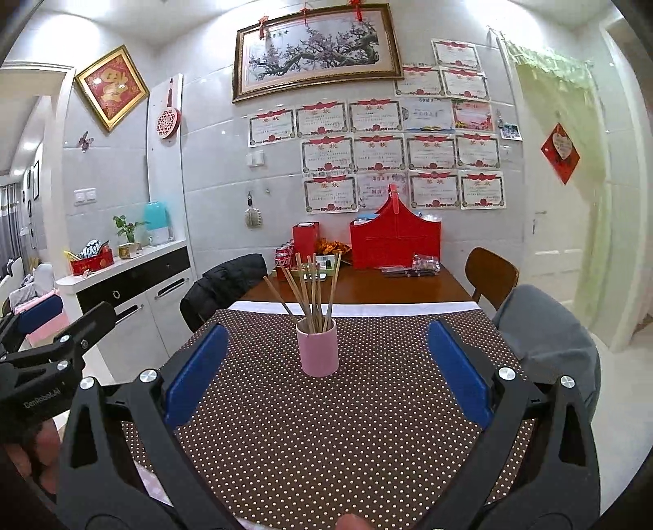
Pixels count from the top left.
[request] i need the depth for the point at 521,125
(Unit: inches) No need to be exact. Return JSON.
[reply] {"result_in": 39}
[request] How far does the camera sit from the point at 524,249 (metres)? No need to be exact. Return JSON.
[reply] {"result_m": 1.15}
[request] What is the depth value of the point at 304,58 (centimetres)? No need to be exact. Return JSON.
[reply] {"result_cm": 110}
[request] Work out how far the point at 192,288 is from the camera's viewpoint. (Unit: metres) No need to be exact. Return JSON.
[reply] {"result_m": 0.84}
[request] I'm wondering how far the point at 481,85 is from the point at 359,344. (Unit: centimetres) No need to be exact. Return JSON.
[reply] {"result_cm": 144}
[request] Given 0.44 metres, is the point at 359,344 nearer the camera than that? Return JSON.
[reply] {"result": false}
